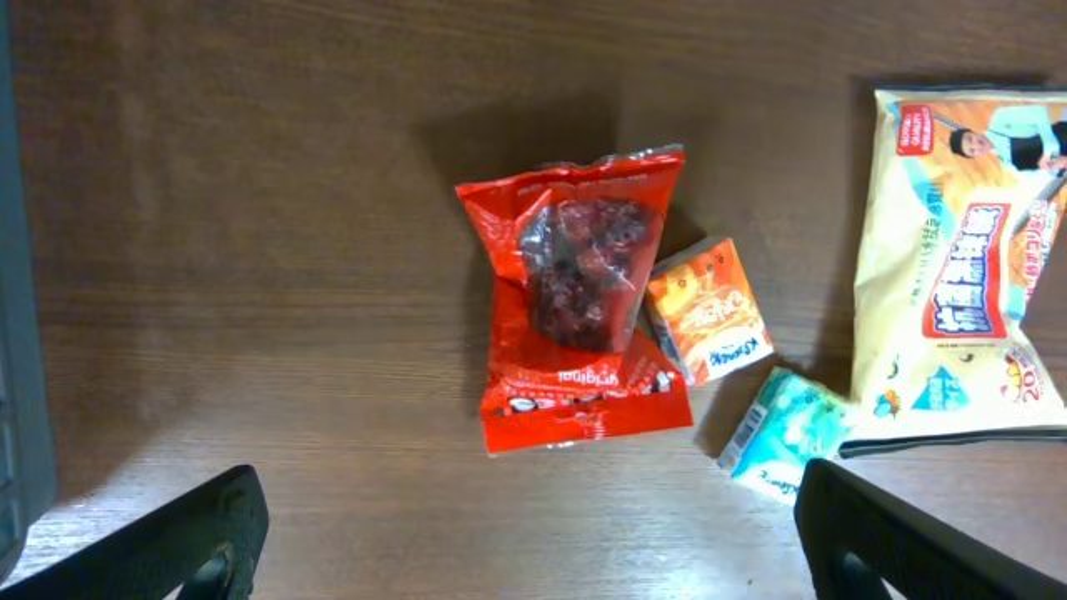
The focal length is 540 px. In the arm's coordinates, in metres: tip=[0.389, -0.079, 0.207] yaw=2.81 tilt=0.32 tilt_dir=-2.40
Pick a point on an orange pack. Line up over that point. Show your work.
Orange pack: at (706, 317)
Going straight down, the gripper lands at: (473, 295)
Offset right in the picture ≈ 0.128 m
Offset up in the picture ≈ -0.011 m
Picture right, in the arm's axes = (cos(yaw), sin(yaw)) = (cos(2.81), sin(2.81)) = (-0.946, 0.326)
Picture up, in the arm's axes = (-sin(yaw), cos(yaw)) = (-0.326, -0.946)
Move = offset right · picture right + offset up · picture up = 0.128 · (-0.946, 0.326) + (-0.011) · (-0.326, -0.946) = (-0.118, 0.052) m
New position = tip + move = (0.389, -0.079) + (-0.118, 0.052) = (0.271, -0.027) m
Length of the move = √((-0.118)² + 0.052²) = 0.129 m
Already lined up (within 0.02 m)? 0.129 ≥ 0.02, so no
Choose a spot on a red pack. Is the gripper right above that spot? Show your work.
Red pack: at (587, 384)
Going straight down, the gripper lands at: (473, 295)
Offset right in the picture ≈ 0.053 m
Offset up in the picture ≈ -0.038 m
Picture right, in the arm's axes = (cos(yaw), sin(yaw)) = (cos(2.81), sin(2.81)) = (-0.946, 0.326)
Picture up, in the arm's axes = (-sin(yaw), cos(yaw)) = (-0.326, -0.946)
Move = offset right · picture right + offset up · picture up = 0.053 · (-0.946, 0.326) + (-0.038) · (-0.326, -0.946) = (-0.038, 0.053) m
New position = tip + move = (0.389, -0.079) + (-0.038, 0.053) = (0.351, -0.026) m
Length of the move = √((-0.038)² + 0.053²) = 0.065 m
Lined up (within 0.02 m)? 0.065 ≥ 0.02, so no
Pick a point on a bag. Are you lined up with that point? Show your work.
Bag: at (969, 197)
Going straight down, the gripper lands at: (473, 295)
Offset right in the picture ≈ 0.279 m
Offset up in the picture ≈ 0.057 m
Picture right, in the arm's axes = (cos(yaw), sin(yaw)) = (cos(2.81), sin(2.81)) = (-0.946, 0.326)
Picture up, in the arm's axes = (-sin(yaw), cos(yaw)) = (-0.326, -0.946)
Move = offset right · picture right + offset up · picture up = 0.279 · (-0.946, 0.326) + 0.057 · (-0.326, -0.946) = (-0.283, 0.037) m
New position = tip + move = (0.389, -0.079) + (-0.283, 0.037) = (0.106, -0.042) m
Length of the move = √((-0.283)² + 0.037²) = 0.285 m
Lined up (within 0.02 m)? 0.285 ≥ 0.02, so no
